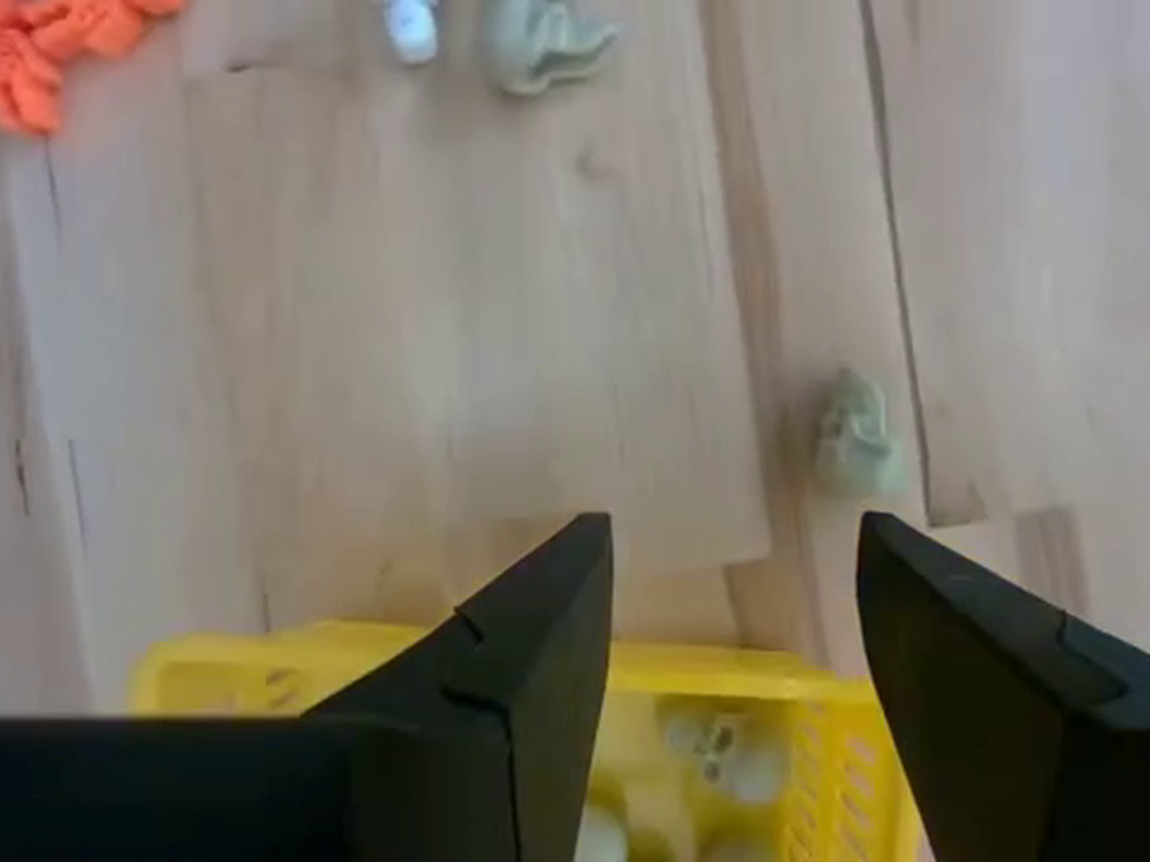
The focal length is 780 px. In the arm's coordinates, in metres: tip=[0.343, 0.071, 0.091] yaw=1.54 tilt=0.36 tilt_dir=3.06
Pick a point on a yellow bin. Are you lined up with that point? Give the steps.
Yellow bin: at (207, 674)
Where the gripper would land: (709, 497)
Error right in the image ≈ -0.099 m
Error up in the image ≈ -0.029 m
Image right, in the arm's axes = (cos(yaw), sin(yaw)) = (cos(1.54), sin(1.54)) = (0.031, 1.000)
Image up, in the arm's axes = (-sin(yaw), cos(yaw)) = (-1.000, 0.031)
Move = error right · image right + error up · image up = -0.099 · (0.031, 1.000) + (-0.029) · (-1.000, 0.031) = (0.026, -0.100) m
Target = tip + move = (0.343, 0.071) + (0.026, -0.100) = (0.369, -0.029) m
Distance to move = √(0.026² + (-0.100)²) = 0.103 m
Lined up (within 0.02 m)? 0.103 ≥ 0.02, so no
